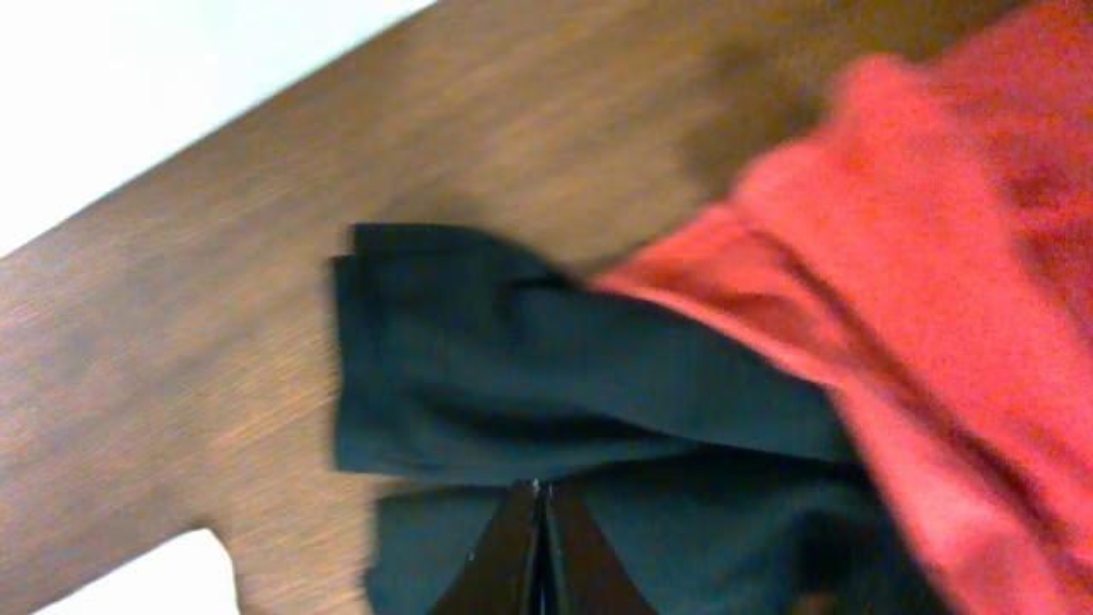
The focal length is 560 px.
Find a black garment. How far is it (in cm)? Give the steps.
Position in the image: (525, 378)
Edges: (337, 420), (835, 418)
Size in the image = √((835 − 337)² + (420 − 418)²) = 498 px
Actual size ≈ 18.2 cm
Distance from the camera = focal length × actual size / size in the image = 560 × 18.2 / 498 = 20.5 cm
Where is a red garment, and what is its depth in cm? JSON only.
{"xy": [885, 262], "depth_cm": 18.3}
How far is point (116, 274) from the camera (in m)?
0.27
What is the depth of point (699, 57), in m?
0.22
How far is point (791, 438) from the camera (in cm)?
18.2
